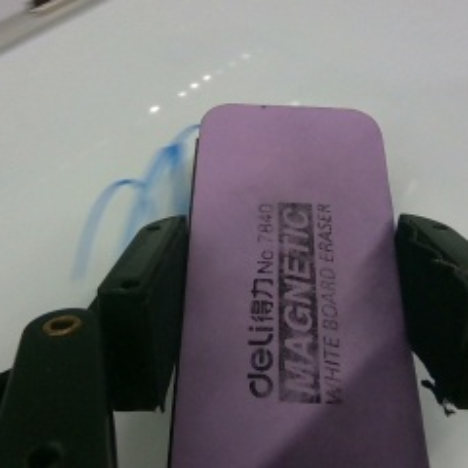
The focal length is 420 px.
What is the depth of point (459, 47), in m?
0.17
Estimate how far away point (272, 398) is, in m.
0.08
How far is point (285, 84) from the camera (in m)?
0.16
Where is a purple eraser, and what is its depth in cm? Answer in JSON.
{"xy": [299, 390], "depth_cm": 7.7}
